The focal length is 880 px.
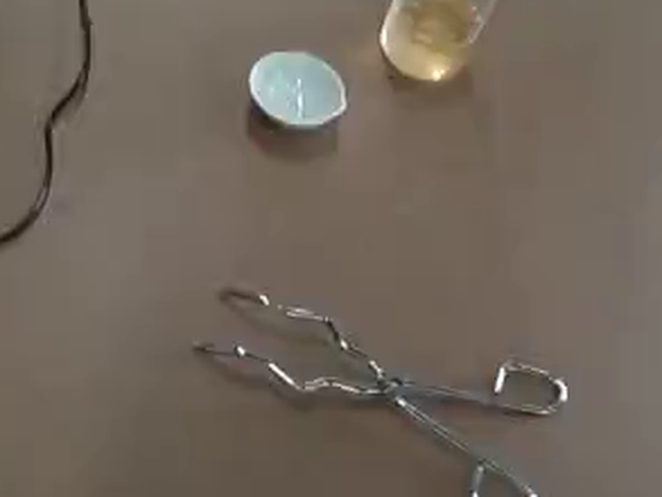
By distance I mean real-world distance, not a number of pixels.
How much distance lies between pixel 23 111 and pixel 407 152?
26.3 centimetres

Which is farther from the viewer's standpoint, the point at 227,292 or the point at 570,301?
the point at 570,301

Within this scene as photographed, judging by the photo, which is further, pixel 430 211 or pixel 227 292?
pixel 430 211

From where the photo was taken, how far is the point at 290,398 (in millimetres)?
516

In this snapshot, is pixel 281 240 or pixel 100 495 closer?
pixel 100 495

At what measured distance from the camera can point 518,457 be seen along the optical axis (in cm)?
53.2

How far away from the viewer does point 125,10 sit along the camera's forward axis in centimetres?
64.1

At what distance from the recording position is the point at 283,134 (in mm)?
618

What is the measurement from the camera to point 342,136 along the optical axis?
629 millimetres

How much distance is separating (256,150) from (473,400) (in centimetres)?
22.2

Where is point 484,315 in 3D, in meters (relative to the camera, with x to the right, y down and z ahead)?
(0.102, 0.045, 0.581)

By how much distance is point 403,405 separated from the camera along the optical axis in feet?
1.735

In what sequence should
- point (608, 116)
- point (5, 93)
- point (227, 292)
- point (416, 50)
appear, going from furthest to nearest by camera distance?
1. point (608, 116)
2. point (416, 50)
3. point (5, 93)
4. point (227, 292)

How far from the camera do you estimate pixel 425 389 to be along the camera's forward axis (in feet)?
1.764

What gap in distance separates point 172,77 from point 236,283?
0.546ft

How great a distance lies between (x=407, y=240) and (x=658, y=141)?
0.251 m

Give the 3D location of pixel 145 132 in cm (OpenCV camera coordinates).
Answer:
(-12.3, -7.7, 59.0)

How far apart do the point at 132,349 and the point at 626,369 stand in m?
0.325

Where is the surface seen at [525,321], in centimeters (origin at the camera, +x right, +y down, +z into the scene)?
(13.0, 4.9, 58.5)

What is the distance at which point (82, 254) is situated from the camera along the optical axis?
20.93 inches

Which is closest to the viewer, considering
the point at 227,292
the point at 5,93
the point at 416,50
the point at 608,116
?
the point at 227,292

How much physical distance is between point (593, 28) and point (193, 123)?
0.367 metres

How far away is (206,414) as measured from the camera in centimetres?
49.8
